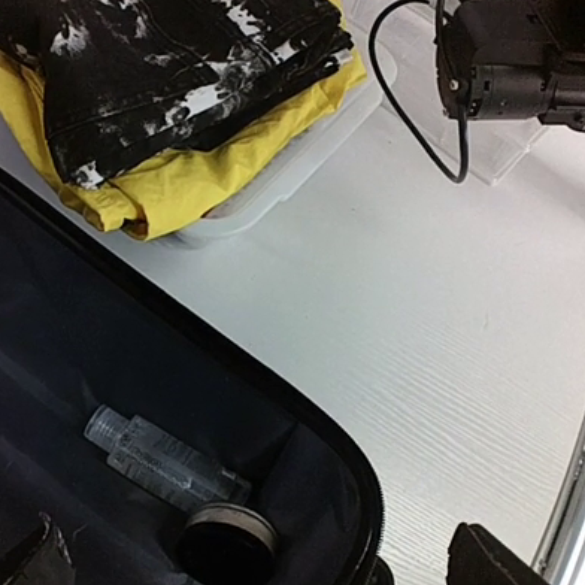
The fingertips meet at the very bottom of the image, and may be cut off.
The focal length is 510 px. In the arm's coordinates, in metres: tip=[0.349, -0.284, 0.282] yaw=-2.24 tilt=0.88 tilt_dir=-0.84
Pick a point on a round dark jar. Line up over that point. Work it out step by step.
Round dark jar: at (223, 537)
Going straight down, the gripper lands at: (191, 524)
Gap right in the image ≈ 0.019 m
Gap up in the image ≈ -0.008 m
Image right, in the arm's axes = (cos(yaw), sin(yaw)) = (cos(-2.24), sin(-2.24)) = (-0.620, -0.784)
Image up, in the arm's axes = (-sin(yaw), cos(yaw)) = (0.784, -0.620)
Move = gap right * image right + gap up * image up = 0.019 * (-0.620, -0.784) + (-0.008) * (0.784, -0.620) = (-0.018, -0.010) m
Goal = tip + move = (0.349, -0.284) + (-0.018, -0.010) = (0.331, -0.294) m
Length of the move = sqrt((-0.018)^2 + (-0.010)^2) = 0.021 m
Already lined up (within 0.02 m)? 0.021 >= 0.02, so no
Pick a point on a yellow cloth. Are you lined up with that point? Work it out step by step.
Yellow cloth: at (188, 187)
Going straight down, the gripper lands at: (191, 524)
Gap right in the image ≈ -0.016 m
Gap up in the image ≈ 0.191 m
Image right, in the arm's axes = (cos(yaw), sin(yaw)) = (cos(-2.24), sin(-2.24)) = (-0.620, -0.784)
Image up, in the arm's axes = (-sin(yaw), cos(yaw)) = (0.784, -0.620)
Move = gap right * image right + gap up * image up = -0.016 * (-0.620, -0.784) + 0.191 * (0.784, -0.620) = (0.160, -0.106) m
Goal = tip + move = (0.349, -0.284) + (0.160, -0.106) = (0.509, -0.390) m
Length of the move = sqrt(0.160^2 + (-0.106)^2) = 0.192 m
Lined up (within 0.02 m)? 0.192 >= 0.02, so no
